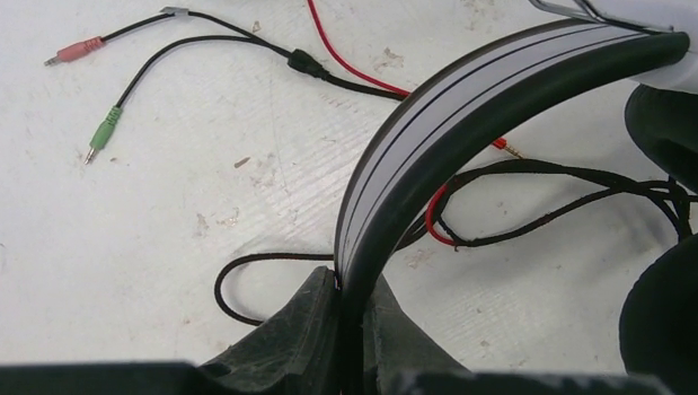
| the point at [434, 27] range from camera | 32.4 centimeters. |
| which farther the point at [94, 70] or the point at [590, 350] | The point at [94, 70]. |
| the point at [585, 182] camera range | 31.2 centimeters. |
